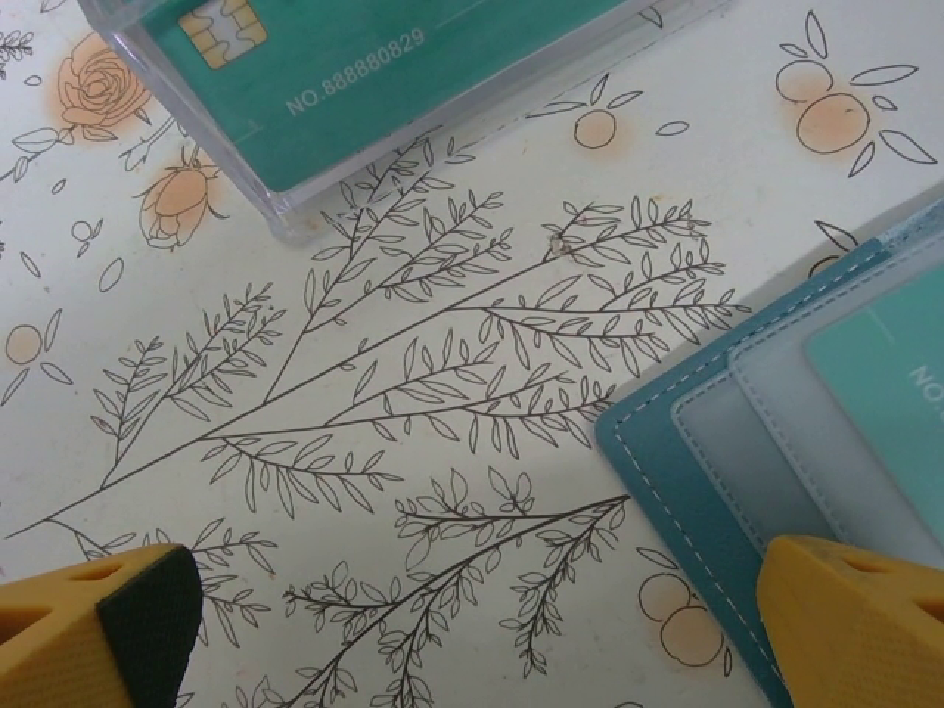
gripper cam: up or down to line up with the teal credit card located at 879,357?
up
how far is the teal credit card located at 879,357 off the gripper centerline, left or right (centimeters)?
6.5 centimetres right
